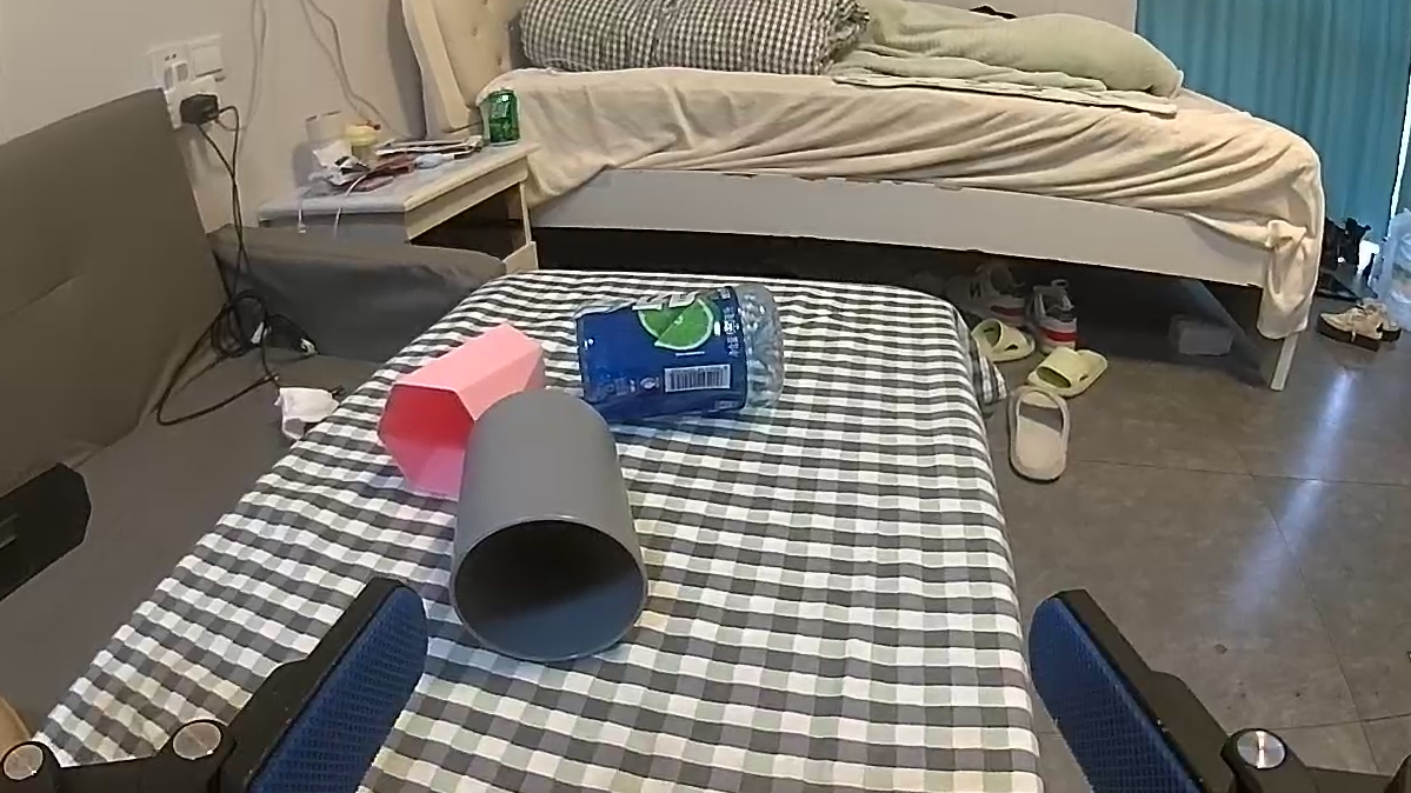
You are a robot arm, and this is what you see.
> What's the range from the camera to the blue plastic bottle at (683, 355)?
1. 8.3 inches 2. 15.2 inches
2. 15.2 inches
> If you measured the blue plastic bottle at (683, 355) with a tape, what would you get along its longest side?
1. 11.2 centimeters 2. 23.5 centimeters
1. 11.2 centimeters
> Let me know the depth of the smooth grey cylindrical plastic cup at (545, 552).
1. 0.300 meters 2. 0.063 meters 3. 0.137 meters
1. 0.300 meters
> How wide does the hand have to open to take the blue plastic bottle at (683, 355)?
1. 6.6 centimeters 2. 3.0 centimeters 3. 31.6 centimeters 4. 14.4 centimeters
1. 6.6 centimeters
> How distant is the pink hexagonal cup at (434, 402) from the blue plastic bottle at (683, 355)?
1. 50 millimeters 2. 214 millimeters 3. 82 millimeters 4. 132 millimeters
4. 132 millimeters
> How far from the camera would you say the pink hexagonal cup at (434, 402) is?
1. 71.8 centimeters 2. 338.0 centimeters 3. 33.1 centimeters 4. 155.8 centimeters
3. 33.1 centimeters
